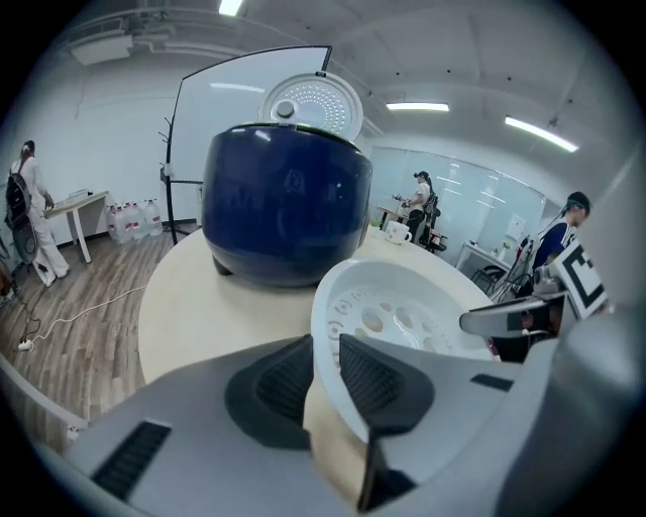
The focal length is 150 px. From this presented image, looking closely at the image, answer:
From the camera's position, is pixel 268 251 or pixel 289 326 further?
pixel 289 326

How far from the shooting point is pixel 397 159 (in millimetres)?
3278

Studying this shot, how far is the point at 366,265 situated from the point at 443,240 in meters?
3.874

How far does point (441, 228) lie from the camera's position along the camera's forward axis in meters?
2.907

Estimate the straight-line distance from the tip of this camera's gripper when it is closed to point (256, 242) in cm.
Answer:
11.8

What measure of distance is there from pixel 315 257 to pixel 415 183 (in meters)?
4.132

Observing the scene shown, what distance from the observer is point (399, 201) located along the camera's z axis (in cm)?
257.8

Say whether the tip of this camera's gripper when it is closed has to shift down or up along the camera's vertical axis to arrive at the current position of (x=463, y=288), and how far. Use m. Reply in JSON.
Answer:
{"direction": "down", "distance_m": 0.038}

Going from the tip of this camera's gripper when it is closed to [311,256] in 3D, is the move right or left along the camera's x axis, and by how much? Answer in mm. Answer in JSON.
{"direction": "left", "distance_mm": 23}

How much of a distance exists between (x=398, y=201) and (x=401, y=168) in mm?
1528

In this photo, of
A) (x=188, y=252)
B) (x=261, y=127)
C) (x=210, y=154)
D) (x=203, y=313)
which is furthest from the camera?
(x=188, y=252)

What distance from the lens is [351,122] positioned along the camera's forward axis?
0.310 metres

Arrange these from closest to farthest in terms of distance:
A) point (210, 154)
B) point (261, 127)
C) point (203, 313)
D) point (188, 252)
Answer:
1. point (261, 127)
2. point (210, 154)
3. point (203, 313)
4. point (188, 252)

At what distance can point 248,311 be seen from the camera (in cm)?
19.3

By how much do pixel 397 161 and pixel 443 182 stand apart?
130.9cm

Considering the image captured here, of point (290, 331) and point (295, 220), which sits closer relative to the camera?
point (295, 220)

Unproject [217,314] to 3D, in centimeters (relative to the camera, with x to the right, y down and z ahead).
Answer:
(-14.2, 7.2, 17.3)

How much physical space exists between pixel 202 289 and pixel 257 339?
0.428ft

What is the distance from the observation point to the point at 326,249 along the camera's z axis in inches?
7.51

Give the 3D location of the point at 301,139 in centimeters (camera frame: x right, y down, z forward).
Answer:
(-2.1, -11.3, 11.9)

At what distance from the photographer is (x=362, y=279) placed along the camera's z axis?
163mm

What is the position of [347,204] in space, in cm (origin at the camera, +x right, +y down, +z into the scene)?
(2.9, -7.0, 17.8)

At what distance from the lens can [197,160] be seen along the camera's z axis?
1.909 meters

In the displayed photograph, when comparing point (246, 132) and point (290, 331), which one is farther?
point (290, 331)

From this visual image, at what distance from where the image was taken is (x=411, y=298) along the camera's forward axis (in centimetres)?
17.4

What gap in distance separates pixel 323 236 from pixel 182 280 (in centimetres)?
25.0

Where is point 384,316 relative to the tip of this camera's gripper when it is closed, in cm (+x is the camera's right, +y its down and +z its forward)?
(5.9, 0.8, 4.7)
